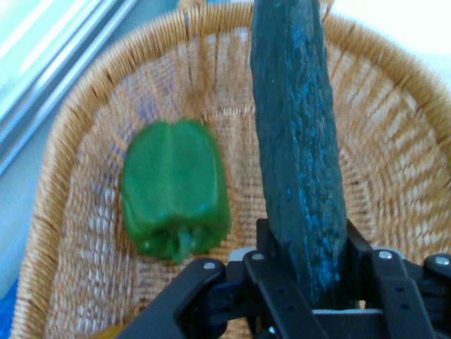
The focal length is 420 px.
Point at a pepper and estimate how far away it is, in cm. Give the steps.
Position in the image: (175, 189)
Endpoints: (166, 122), (182, 261)
Size in pixels = √((182 − 166)² + (261 − 122)²) = 140 px
Physical size ≈ 9.0 cm
Depth = focal length × physical size ÷ size in pixels = 420 × 9.0 ÷ 140 = 27.0 cm
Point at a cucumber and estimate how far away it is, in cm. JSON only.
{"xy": [300, 141], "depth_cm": 14.5}
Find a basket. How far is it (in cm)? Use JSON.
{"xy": [395, 106], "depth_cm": 30.8}
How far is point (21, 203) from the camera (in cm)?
39.7
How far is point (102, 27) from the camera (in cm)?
43.3
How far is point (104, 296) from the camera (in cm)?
28.3
